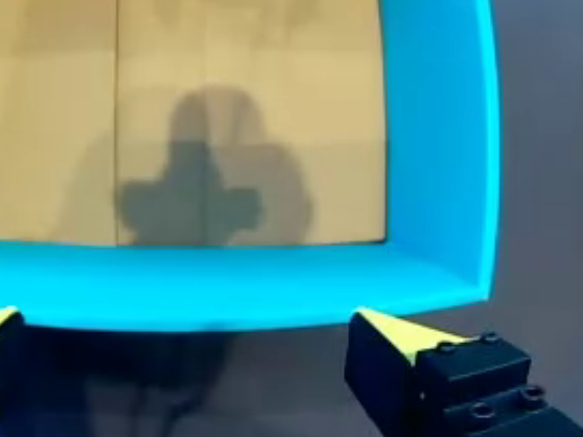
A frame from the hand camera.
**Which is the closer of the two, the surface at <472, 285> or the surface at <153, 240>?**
the surface at <472, 285>

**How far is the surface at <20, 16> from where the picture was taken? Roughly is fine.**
11 inches

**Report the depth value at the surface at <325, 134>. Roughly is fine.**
14 inches

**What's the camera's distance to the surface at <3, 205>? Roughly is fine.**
12 inches

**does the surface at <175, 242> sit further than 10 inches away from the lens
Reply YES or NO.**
YES

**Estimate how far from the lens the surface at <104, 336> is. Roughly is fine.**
13 inches

